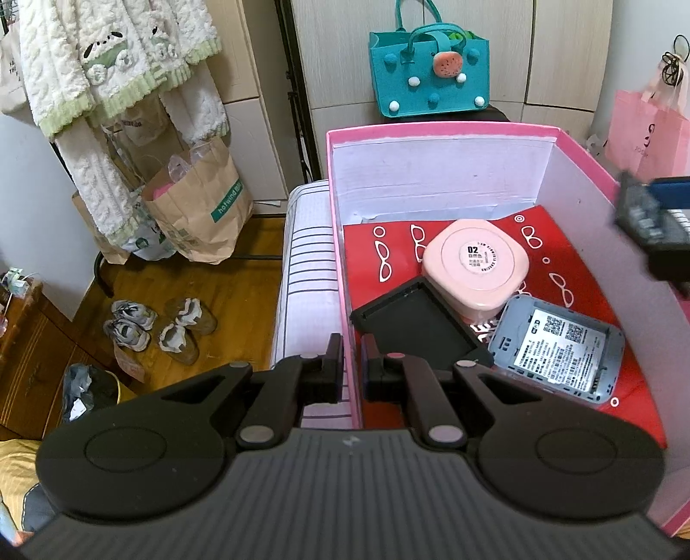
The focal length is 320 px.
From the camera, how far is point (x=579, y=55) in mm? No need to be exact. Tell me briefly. 694 millimetres, roughly.
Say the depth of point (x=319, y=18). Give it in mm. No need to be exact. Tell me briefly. 684 millimetres.
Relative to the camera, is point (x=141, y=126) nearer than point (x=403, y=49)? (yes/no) No
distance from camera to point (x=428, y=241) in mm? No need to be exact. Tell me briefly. 273 millimetres or so.
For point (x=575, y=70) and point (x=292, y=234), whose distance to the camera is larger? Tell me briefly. Point (x=575, y=70), by depth.
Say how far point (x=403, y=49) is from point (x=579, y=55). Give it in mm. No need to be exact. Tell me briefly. About 702 millimetres.
